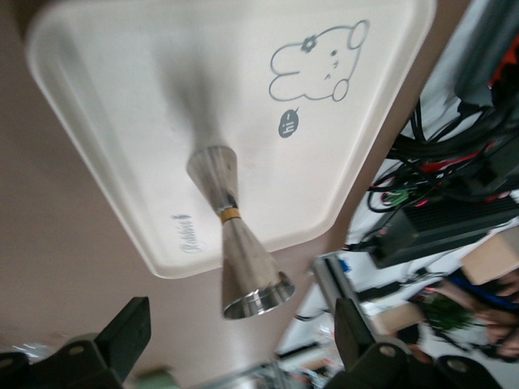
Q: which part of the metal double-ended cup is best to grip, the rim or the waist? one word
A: waist
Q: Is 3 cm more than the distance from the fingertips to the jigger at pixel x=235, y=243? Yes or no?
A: No
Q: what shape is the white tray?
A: it's a rectangle with rounded corners.
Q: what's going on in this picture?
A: a shiny metal jigger is on a white tray with a cartoon drawing, with gripper fingers at the bottom edge and a clutter of black cables off to the right.
